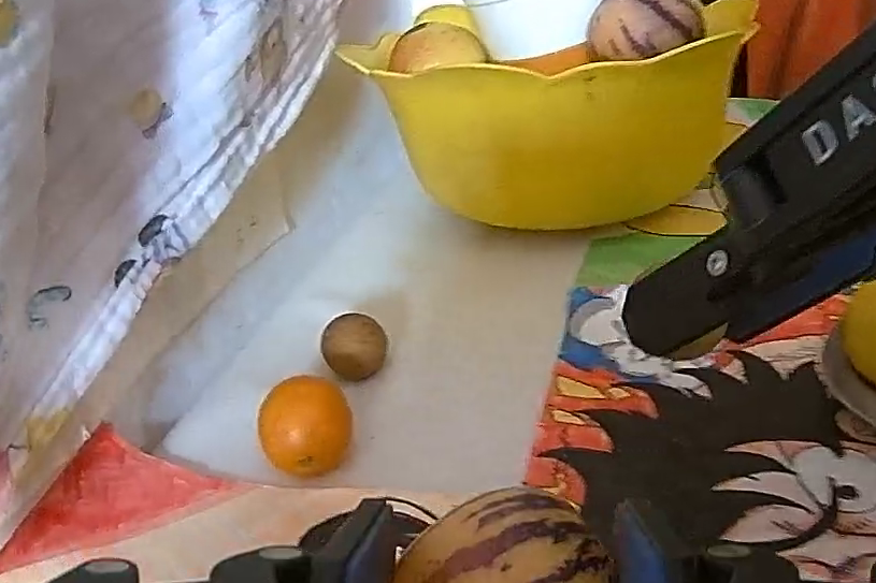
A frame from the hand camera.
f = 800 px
Prompt: Moving the yellow bowl @ (x=594, y=144) horizontally to reach the small orange fruit @ (x=302, y=421): right or left?
Response: left

Prompt: As seen in the frame, should the yellow bowl @ (x=594, y=144) be carried up or down to reach the small orange fruit @ (x=302, y=421)?
Response: down

Prompt: Check this for me: is the small orange fruit @ (x=302, y=421) narrower than 1 cm?
Response: no

